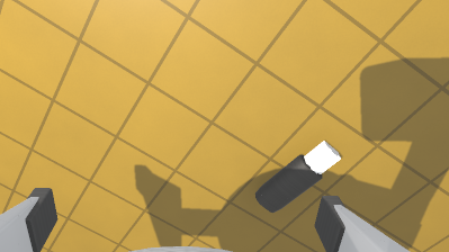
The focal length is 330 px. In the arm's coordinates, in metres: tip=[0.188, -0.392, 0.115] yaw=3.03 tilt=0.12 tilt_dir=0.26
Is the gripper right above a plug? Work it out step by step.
Plug: pixel (296, 177)
Spot straight below the gripper: (202, 132)
Offset right in the image ≈ 0.055 m
Offset up in the image ≈ -0.017 m
Image right, in the arm's axes = (cos(yaw), sin(yaw)) = (cos(3.03), sin(3.03)) = (-0.994, 0.111)
Image up, in the arm's axes = (-sin(yaw), cos(yaw)) = (-0.111, -0.994)
Move = offset right · image right + offset up · image up = 0.055 · (-0.994, 0.111) + (-0.017) · (-0.111, -0.994) = (-0.053, 0.023) m
Target = tip + move = (0.188, -0.392) + (-0.053, 0.023) = (0.135, -0.369) m
Distance to move = √((-0.053)² + 0.023²) = 0.058 m
Lined up (within 0.02 m)? 0.058 ≥ 0.02, so no
